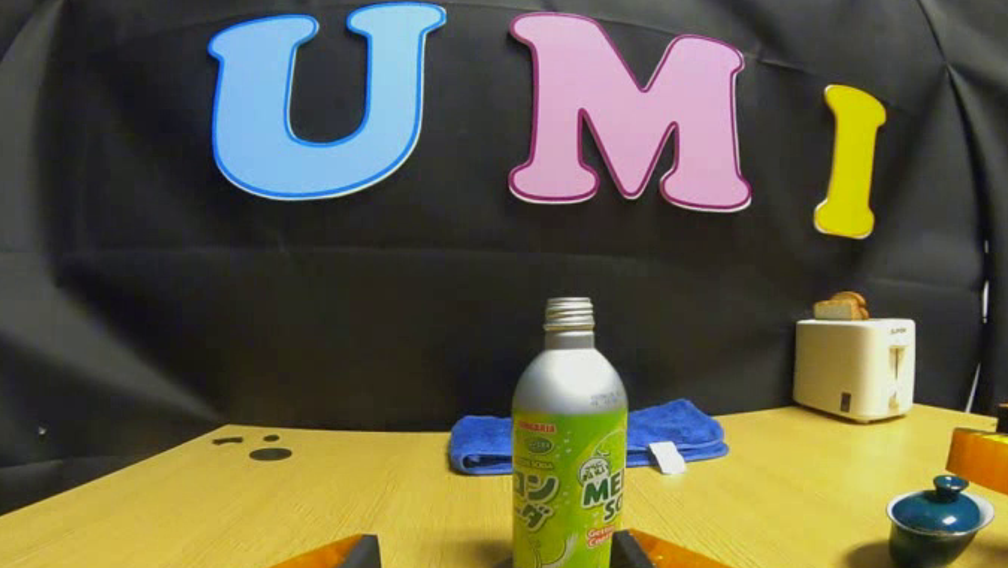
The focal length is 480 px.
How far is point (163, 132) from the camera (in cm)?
48.4
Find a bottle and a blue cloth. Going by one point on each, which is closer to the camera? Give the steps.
Bottle: pixel (569, 396), depth ≈ 20.9 cm
Blue cloth: pixel (675, 422), depth ≈ 55.1 cm
Compare the depths: 20.9 < 55.1
Closer: bottle
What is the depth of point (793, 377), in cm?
67.1
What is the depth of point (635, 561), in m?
0.118
